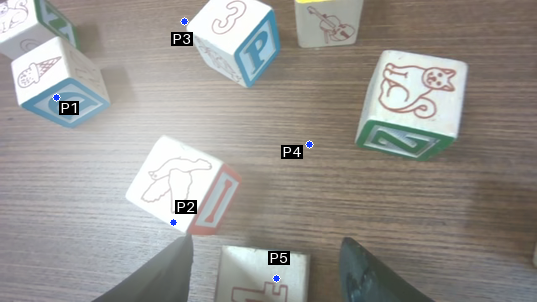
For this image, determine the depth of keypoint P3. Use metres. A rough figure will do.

About 0.17m.

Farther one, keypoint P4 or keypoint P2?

Keypoint P4.

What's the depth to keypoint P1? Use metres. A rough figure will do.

About 0.14m.

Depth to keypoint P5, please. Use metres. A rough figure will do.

About 0.09m.

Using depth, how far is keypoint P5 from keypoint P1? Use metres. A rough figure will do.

About 0.14m.

